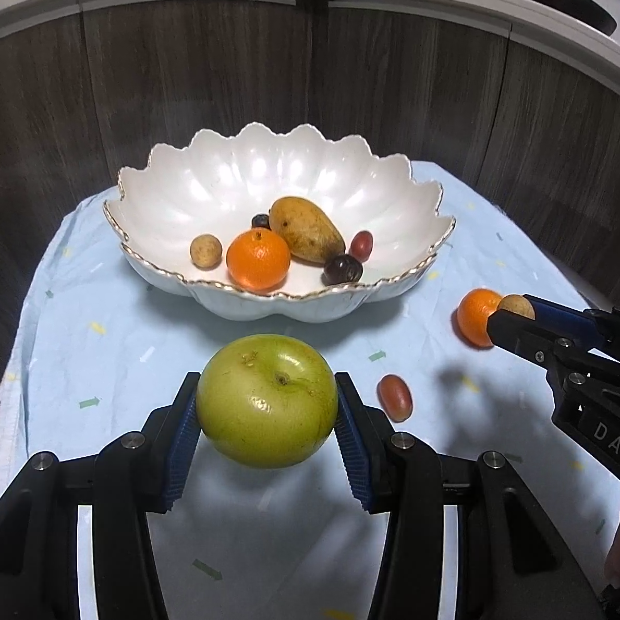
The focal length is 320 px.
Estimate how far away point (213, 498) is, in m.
0.14
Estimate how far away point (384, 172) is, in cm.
30.1
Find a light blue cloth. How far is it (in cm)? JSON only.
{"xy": [295, 549], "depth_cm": 12.2}
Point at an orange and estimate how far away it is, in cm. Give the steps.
Pixel: (257, 255)
Edges: (229, 273), (288, 246)
Size in the image = sqrt((288 - 229)^2 + (273 - 246)^2) = 65 px
Real size ≈ 4.6 cm
Depth = focal length * real size / size in the image = 320 * 4.6 / 65 = 22.6 cm
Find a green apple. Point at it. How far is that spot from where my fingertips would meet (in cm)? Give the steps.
Where the fingertips would meet: pixel (266, 381), depth ≈ 13.1 cm
Green apple: pixel (266, 396), depth ≈ 8.7 cm
Ahead = object depth - fingertip depth = 8.7 - 13.1 = -4.4 cm
Right of the fingertips ≈ 0.0 cm
Down from the fingertips ≈ -0.7 cm
Total distance = sqrt(ahead^2 + right^2 + down^2) = sqrt((-4.4)^2 + 0.0^2 + (-0.7)^2) = 4.5 cm
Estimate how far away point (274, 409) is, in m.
0.09
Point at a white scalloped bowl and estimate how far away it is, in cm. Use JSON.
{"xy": [205, 187], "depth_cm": 32.2}
